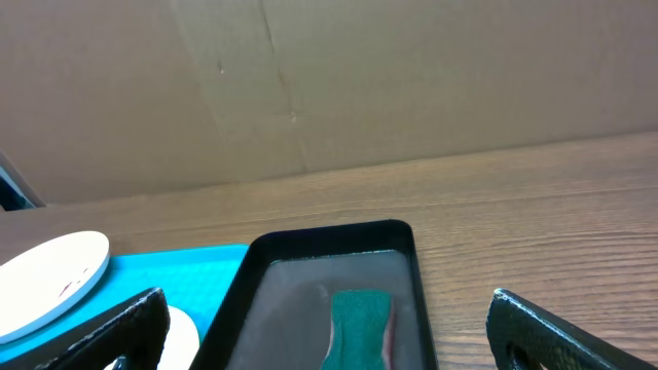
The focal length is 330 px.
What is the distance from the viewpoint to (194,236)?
523 millimetres

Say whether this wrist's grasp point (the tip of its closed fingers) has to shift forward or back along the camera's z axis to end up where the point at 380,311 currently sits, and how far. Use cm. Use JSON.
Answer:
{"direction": "forward", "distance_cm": 18.7}

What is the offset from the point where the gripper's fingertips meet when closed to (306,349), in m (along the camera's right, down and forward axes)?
(-0.017, 0.113, 0.201)

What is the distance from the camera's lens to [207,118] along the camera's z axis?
24.87 inches

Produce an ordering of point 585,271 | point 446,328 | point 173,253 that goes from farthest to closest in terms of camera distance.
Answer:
point 173,253 > point 585,271 > point 446,328

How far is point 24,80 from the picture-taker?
2.160ft

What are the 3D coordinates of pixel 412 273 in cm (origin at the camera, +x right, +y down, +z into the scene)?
(9.0, 9.4, 34.5)

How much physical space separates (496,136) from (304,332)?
0.460 m

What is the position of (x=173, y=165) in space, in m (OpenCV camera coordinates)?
(-0.323, -0.037, 0.704)

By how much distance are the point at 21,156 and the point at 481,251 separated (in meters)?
0.987

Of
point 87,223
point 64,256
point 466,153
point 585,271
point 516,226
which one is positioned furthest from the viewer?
point 87,223

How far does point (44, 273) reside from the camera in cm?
47.5

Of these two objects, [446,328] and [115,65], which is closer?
[446,328]

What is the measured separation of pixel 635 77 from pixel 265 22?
56.9cm

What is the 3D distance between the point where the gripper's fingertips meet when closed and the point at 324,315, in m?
0.250

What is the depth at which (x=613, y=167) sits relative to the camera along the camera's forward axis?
0.459 m

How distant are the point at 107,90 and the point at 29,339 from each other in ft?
1.475

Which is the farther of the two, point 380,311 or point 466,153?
point 466,153

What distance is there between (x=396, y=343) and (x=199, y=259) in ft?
0.931

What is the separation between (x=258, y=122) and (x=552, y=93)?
49.4 cm

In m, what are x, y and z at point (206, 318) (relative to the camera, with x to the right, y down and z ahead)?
(-0.127, 0.143, 0.352)

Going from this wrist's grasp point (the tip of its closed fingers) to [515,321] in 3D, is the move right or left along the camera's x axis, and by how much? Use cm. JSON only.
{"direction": "right", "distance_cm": 4.7}

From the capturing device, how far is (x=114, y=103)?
2.135ft

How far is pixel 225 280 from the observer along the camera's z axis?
40.3 cm

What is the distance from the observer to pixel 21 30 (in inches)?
23.77

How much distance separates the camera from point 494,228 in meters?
0.395

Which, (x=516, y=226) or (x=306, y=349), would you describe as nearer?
(x=306, y=349)
